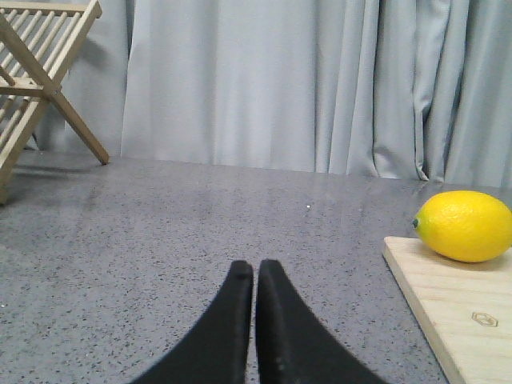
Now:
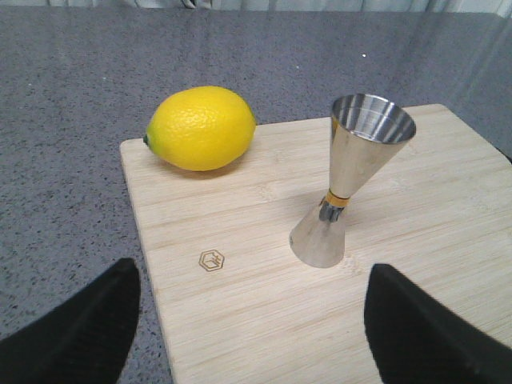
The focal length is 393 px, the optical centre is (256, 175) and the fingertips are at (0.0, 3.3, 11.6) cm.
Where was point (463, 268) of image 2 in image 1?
out of view
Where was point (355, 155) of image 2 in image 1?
out of view
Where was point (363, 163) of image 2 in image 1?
out of view
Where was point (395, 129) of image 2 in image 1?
out of view
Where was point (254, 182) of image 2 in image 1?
out of view
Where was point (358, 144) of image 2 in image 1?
out of view
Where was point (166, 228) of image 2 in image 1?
[434, 290]
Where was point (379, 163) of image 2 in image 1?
out of view
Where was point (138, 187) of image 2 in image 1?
[404, 262]
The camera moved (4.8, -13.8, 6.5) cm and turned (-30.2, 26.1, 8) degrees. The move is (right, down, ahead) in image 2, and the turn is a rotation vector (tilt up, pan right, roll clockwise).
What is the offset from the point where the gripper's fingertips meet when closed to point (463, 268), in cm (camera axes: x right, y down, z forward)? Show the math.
Same point in image 1: out of view, so can't triangulate
Estimated depth ≈ 30.0 cm
Right of the camera ≈ 15.6 cm
Down from the camera ≈ 7.0 cm
Offset = (right, down, depth) − fingertips = (15.6, 7.0, 30.0) − (0.0, 3.3, 11.6) = (15.6, 3.7, 18.4) cm
Would closing now pinch that exact spot? no
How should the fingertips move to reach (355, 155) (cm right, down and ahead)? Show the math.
Same point in image 1: out of view, so can't triangulate
Estimated depth ≈ 21.1 cm
Right of the camera = (x − centre x) × depth / focal length = (355 − 256) × 21.1 / 393 = 5.3 cm
Down from the camera = (y − centre y) × depth / focal length = (155 − 175) × 21.1 / 393 = -1.1 cm
Offset = (right, down, depth) − fingertips = (5.3, -1.1, 21.1) − (0.0, 3.3, 11.6) = (5.3, -4.4, 9.5) cm
Would closing now pinch that exact spot? no
